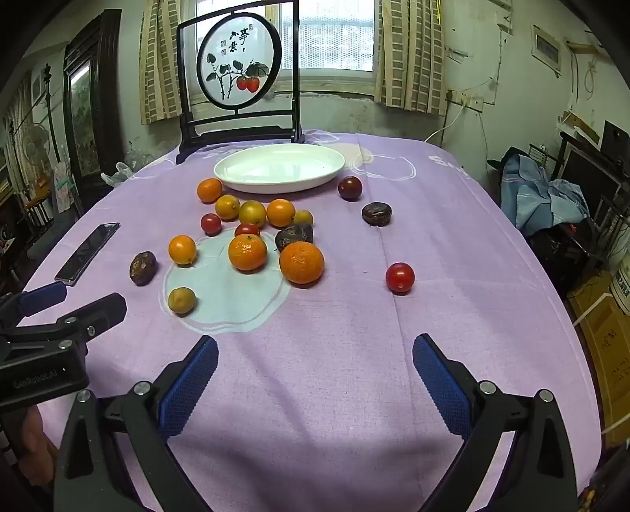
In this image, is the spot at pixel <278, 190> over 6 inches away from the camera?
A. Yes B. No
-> A.
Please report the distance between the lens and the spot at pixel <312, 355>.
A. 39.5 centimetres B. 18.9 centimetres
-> B.
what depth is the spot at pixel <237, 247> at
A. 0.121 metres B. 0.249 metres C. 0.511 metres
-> B.
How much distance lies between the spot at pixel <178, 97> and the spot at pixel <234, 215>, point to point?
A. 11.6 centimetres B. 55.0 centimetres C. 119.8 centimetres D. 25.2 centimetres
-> C.
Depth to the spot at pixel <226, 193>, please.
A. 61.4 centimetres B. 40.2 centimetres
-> B.
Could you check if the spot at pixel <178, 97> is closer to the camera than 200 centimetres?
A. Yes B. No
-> A.
